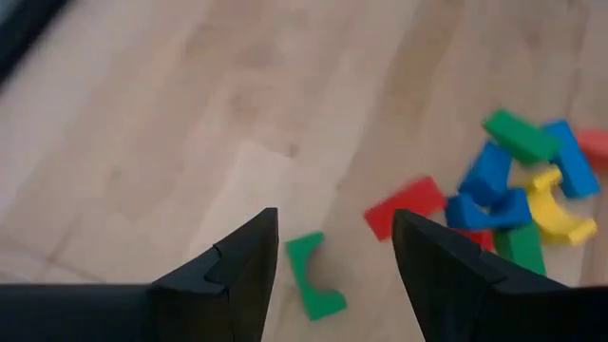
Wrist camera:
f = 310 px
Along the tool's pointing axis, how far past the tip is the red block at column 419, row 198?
Around 14.2 centimetres to go.
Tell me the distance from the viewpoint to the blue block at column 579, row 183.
28.4 centimetres, roughly.
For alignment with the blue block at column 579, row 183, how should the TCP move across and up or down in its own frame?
Shift 24.5 centimetres right and 5.0 centimetres down.
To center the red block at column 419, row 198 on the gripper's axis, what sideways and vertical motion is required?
Move 8.5 centimetres right and 5.2 centimetres down.
